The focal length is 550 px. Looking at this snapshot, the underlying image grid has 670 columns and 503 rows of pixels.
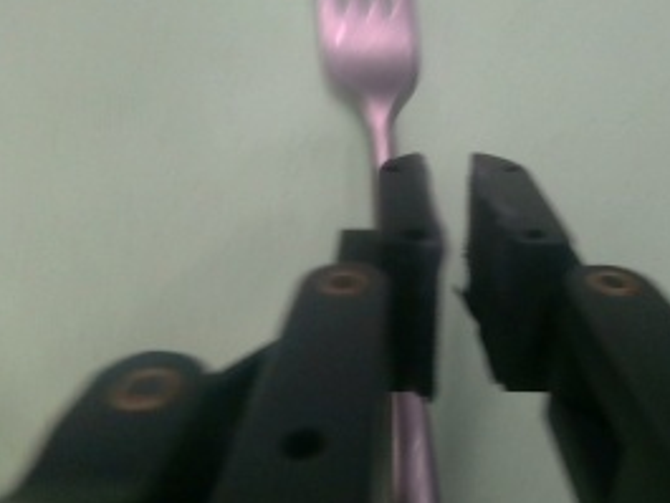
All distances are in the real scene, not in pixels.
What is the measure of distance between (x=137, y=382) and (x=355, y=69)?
98 millimetres

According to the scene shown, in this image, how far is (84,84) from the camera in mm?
137

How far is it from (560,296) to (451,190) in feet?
0.203

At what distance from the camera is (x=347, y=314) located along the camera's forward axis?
7.4cm

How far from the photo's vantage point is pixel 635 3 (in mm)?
146

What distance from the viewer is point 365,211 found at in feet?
0.443

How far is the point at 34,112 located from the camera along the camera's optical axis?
136 mm

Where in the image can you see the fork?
[370, 39]

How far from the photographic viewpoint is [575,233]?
0.446ft

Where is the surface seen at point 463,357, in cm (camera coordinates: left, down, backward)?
(-3.2, 2.6, -13.0)

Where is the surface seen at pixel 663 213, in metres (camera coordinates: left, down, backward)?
(-0.089, -0.010, -0.138)

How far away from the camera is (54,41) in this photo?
13.8cm

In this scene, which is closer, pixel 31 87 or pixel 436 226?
pixel 436 226

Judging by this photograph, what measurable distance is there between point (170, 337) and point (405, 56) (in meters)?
0.089

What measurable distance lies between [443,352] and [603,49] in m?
0.095

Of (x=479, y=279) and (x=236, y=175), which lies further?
(x=236, y=175)

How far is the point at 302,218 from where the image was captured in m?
0.134
